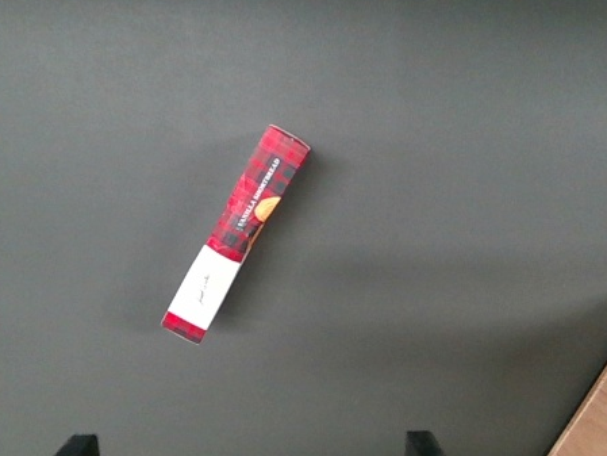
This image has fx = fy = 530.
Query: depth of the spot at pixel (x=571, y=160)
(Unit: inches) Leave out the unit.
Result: 21.9
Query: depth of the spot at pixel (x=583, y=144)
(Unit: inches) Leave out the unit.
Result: 21.8
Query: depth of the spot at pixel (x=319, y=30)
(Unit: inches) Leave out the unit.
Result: 20.5
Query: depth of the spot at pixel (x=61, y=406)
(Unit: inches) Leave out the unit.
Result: 22.8
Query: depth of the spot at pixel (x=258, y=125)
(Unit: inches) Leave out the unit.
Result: 21.0
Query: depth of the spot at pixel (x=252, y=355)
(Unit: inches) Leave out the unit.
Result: 22.7
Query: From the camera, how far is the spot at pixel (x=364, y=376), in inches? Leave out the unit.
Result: 23.2
